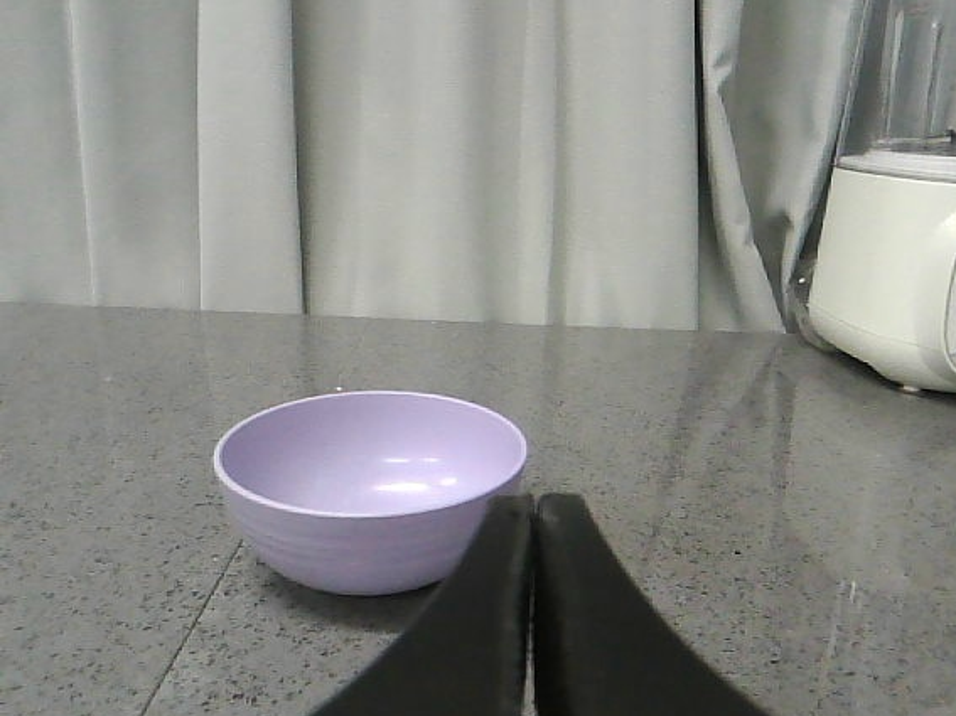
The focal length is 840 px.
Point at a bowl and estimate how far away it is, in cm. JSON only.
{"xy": [358, 491], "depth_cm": 41.2}
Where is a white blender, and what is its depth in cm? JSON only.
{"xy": [946, 277], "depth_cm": 60.3}
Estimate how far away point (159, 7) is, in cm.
73.1
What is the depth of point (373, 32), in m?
0.760
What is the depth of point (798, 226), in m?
0.821
